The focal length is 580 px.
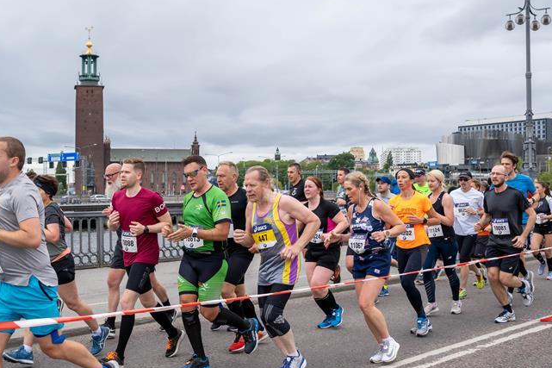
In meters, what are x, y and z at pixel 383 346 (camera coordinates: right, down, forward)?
(1.07, 1.61, 5.78)

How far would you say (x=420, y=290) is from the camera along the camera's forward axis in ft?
35.1

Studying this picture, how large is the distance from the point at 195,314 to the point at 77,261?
25.7 feet

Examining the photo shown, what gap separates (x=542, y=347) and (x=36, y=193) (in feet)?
17.7

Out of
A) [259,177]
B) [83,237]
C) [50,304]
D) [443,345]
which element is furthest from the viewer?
[83,237]

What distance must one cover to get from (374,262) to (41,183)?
146 inches

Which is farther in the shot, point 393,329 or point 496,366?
point 393,329

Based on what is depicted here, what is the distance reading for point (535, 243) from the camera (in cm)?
1199

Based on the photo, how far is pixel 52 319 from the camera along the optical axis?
4000mm

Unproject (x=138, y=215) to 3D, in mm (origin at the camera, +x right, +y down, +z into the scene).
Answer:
(-1395, 323, 5815)

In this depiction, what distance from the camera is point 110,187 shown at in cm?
719

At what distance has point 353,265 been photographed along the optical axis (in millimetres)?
6474

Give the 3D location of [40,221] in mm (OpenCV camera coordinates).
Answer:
(-1673, 264, 4062)

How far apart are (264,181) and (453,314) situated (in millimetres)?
4380

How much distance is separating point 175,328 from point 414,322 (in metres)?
3.35

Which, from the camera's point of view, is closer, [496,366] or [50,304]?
[50,304]

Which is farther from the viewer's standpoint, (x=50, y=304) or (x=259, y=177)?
(x=259, y=177)

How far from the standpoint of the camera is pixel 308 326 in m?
7.42

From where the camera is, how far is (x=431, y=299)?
8113 mm

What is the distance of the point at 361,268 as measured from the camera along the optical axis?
6328 millimetres

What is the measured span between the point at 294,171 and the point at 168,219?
3469 mm

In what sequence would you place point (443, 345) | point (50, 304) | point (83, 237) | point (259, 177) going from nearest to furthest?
point (50, 304) → point (259, 177) → point (443, 345) → point (83, 237)

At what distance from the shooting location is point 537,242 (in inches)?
473
